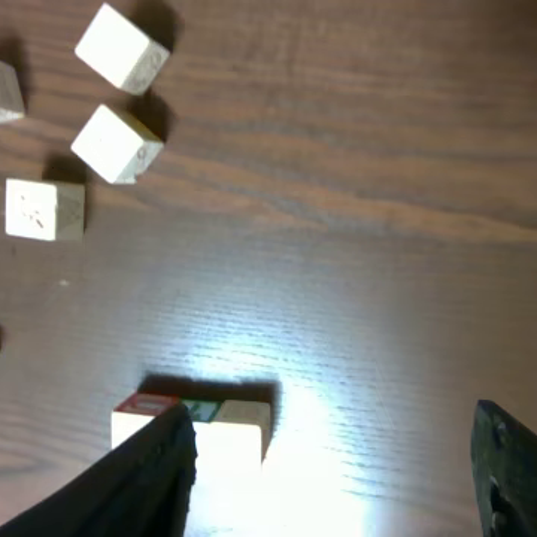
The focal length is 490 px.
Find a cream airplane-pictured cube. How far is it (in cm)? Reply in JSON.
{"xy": [45, 202], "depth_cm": 26.3}
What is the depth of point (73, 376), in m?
0.31
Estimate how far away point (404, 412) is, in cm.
29.4
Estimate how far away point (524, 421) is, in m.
0.29
